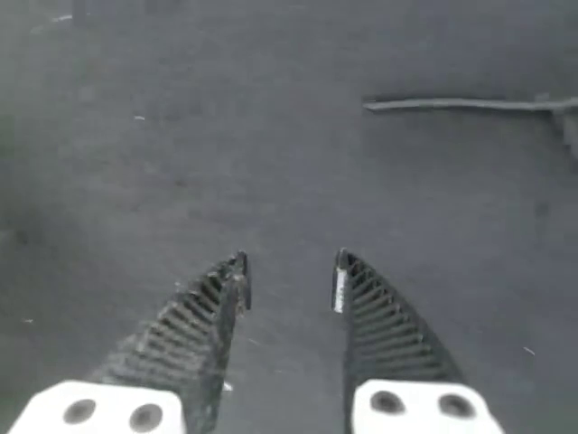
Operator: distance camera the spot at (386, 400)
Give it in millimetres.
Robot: Roughly 77 millimetres from the viewpoint.
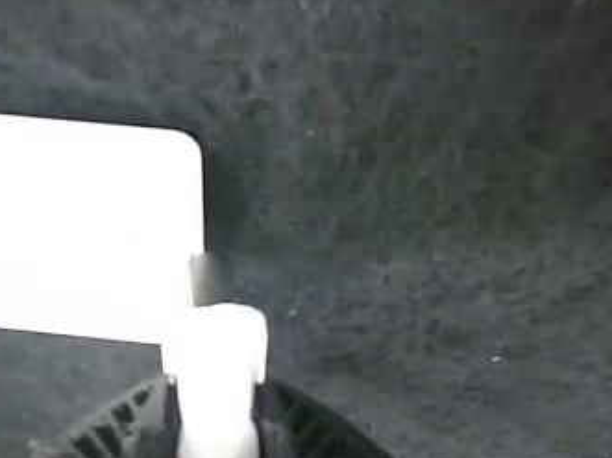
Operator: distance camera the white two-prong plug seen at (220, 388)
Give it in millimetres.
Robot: Roughly 125 millimetres from the viewpoint.
